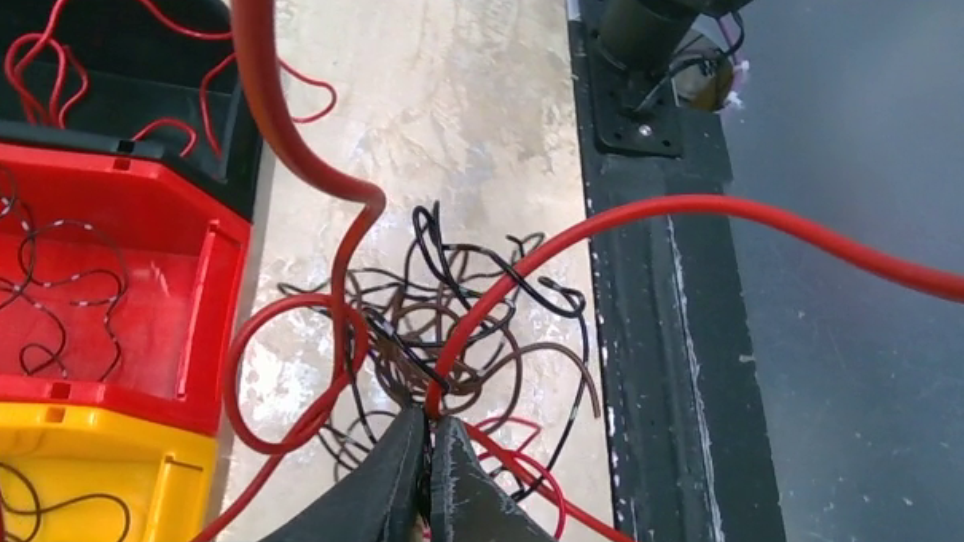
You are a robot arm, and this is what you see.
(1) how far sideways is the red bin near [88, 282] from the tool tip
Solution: 20.0 centimeters left, approximately.
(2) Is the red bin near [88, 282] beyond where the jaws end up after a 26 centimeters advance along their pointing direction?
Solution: no
